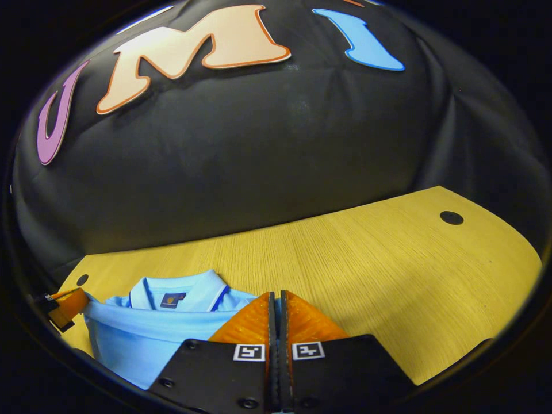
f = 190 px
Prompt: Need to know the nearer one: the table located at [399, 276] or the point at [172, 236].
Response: The table located at [399, 276]

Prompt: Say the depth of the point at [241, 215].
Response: 0.327 metres

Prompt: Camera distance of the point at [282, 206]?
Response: 0.332 metres

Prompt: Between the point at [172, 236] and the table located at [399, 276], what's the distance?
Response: 0.386 metres

